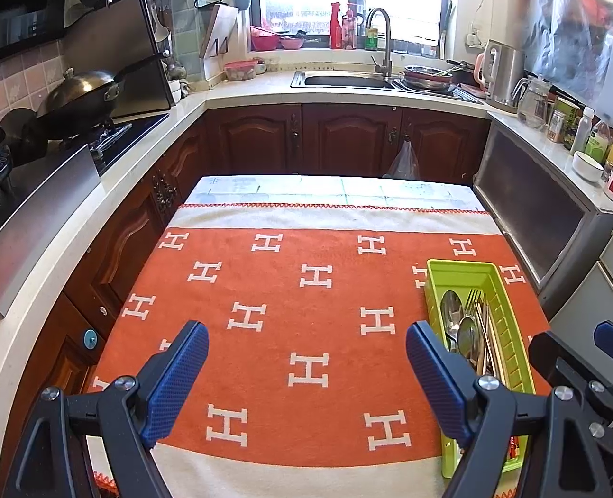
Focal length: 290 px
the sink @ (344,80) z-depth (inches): 44
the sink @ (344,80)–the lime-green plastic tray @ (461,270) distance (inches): 42
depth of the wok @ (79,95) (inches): 19
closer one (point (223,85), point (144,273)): point (144,273)
